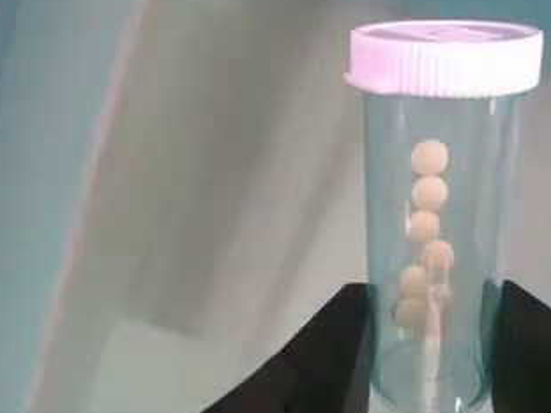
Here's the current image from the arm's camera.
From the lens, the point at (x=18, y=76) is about 17.3 cm away.
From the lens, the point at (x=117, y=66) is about 17.2 cm away.
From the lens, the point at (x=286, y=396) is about 6.4 cm away.
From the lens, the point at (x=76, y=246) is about 18.5 cm away.
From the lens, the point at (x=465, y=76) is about 6.6 cm away.
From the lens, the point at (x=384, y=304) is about 8.8 cm away.
